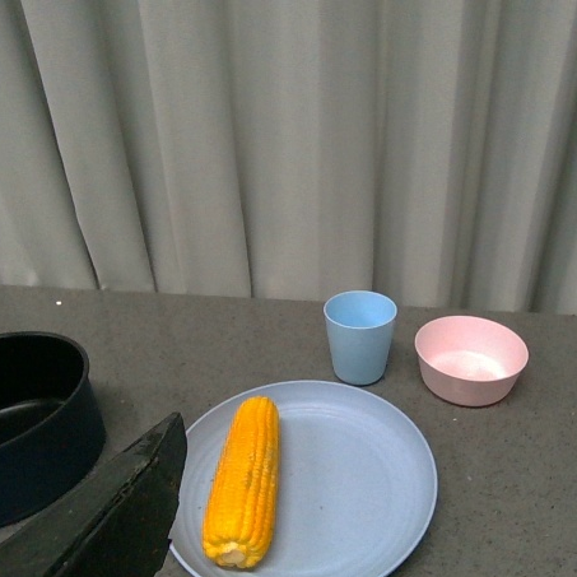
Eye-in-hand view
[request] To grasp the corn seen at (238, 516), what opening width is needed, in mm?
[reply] 48 millimeters
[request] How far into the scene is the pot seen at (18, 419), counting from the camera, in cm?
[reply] 50.3 centimeters
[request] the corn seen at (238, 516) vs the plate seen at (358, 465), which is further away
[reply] the plate
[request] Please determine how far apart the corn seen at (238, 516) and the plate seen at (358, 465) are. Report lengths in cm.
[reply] 13.1 centimeters
